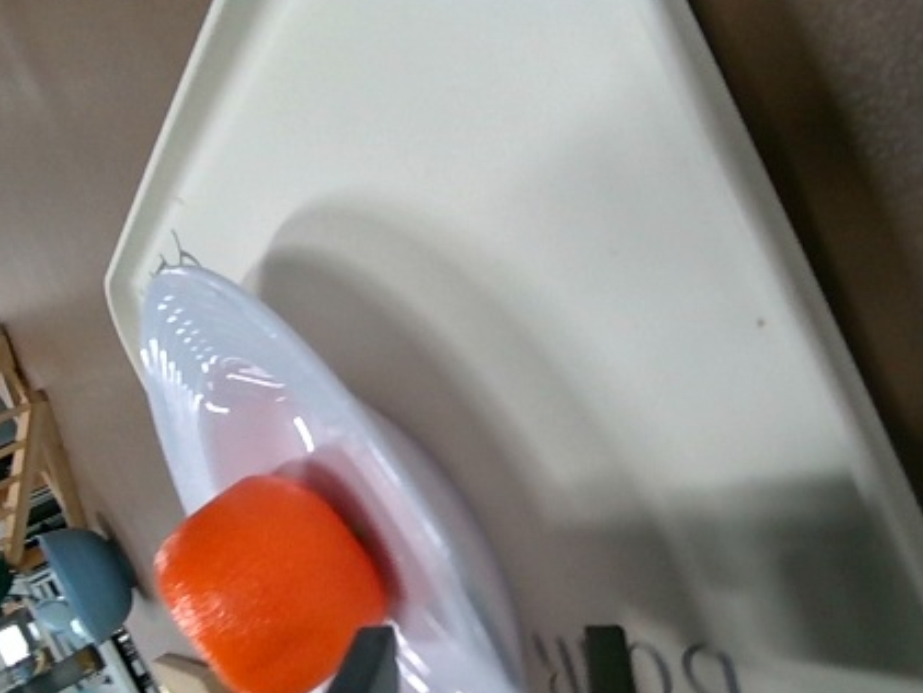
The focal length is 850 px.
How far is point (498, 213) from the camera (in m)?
0.173
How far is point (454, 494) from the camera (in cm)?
23.2
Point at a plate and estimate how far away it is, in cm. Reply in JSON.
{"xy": [244, 400], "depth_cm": 24.5}
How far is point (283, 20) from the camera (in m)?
0.205
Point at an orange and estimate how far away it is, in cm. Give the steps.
Position in the image: (268, 584)
Edges: (196, 644), (348, 528)
Size in the image = sqrt((348 - 196)^2 + (644 - 528)^2) = 191 px
Real size: about 4.9 cm
Distance from the camera = focal length * real size / size in the image = 850 * 4.9 / 191 = 21.8 cm
